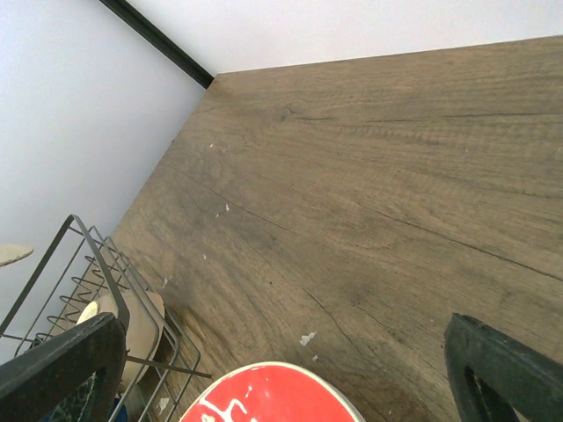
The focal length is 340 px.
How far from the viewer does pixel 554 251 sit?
7.31 inches

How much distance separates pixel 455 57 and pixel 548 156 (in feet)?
0.458

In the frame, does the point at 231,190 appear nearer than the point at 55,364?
No

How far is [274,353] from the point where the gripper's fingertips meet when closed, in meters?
0.209

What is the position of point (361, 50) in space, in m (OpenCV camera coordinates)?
(0.095, -0.186, 0.396)

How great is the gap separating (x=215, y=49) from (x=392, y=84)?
1.414 feet

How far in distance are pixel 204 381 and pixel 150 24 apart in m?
0.710

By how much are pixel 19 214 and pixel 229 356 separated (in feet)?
2.120

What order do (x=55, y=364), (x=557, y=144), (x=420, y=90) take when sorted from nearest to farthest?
(x=55, y=364) → (x=557, y=144) → (x=420, y=90)

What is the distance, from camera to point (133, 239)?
64.7cm

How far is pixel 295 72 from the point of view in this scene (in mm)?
511

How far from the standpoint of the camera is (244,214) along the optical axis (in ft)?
1.381

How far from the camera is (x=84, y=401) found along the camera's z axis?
0.261ft

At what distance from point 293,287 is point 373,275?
79 mm

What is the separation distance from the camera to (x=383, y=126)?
1.071 ft

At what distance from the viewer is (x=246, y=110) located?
0.568m

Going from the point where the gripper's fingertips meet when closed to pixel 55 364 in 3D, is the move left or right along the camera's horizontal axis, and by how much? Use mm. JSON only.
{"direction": "left", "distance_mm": 46}

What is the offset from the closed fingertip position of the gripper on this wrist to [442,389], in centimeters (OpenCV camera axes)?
(9.0, 6.6, 9.6)

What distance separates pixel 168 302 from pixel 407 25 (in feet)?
1.367

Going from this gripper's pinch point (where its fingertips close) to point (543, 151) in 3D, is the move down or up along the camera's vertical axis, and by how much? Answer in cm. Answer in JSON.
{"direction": "up", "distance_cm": 7.2}

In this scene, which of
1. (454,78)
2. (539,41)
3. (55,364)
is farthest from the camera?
(454,78)

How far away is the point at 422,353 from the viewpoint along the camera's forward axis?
0.679ft

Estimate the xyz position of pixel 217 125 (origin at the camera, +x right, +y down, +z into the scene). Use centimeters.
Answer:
(-11.3, -15.6, 62.5)

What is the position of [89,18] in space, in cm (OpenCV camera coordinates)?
(-38.1, -38.5, 67.9)

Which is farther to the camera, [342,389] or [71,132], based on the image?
[71,132]

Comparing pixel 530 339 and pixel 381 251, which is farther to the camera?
pixel 381 251

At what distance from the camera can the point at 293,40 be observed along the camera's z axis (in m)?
0.465
